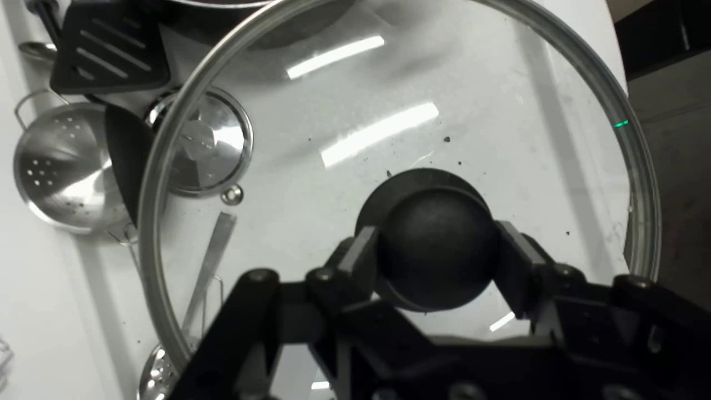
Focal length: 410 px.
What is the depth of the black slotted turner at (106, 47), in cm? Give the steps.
True size ≈ 8.4 cm
Edge pixels: (57, 49), (163, 46)
Size in pixels = √((163 − 57)² + (49 − 46)²) = 106 px
Depth = focal length × true size / size in pixels = 410 × 8.4 / 106 = 32.5 cm
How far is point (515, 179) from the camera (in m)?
0.391
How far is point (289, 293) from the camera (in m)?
0.119
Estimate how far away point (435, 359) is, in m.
0.080
